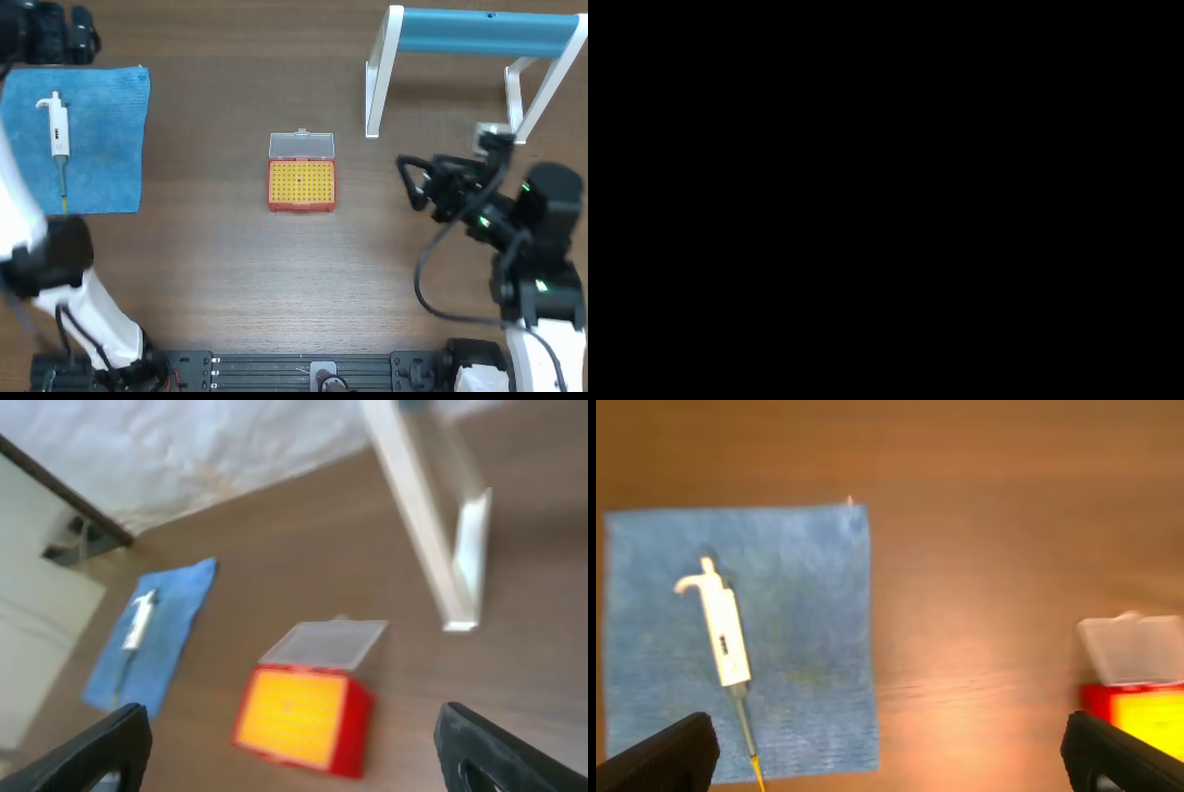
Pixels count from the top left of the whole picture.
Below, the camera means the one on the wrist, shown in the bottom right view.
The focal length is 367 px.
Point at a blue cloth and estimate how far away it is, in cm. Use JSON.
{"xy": [810, 623], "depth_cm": 42.1}
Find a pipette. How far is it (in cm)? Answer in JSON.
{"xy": [726, 633], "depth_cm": 39.3}
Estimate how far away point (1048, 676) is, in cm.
43.8
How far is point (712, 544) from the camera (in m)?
0.419
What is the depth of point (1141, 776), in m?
0.065
